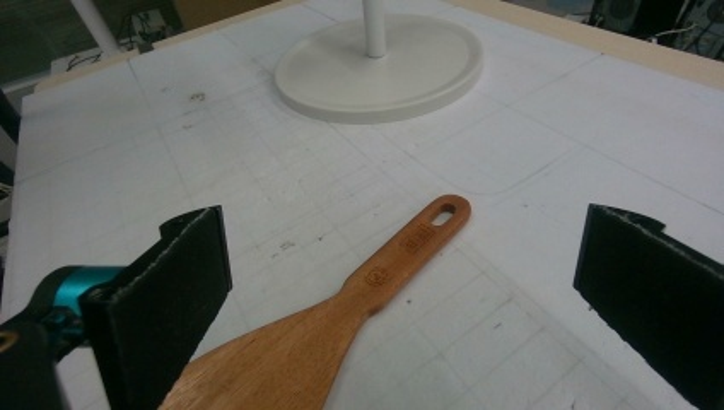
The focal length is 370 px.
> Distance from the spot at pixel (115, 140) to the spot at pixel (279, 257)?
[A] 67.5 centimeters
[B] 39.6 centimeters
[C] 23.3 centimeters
C
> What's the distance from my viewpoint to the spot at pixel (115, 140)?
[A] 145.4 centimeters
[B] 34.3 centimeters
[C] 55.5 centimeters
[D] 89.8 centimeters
B
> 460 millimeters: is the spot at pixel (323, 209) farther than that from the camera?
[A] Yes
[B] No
B
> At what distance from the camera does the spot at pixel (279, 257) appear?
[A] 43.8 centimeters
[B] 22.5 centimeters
B
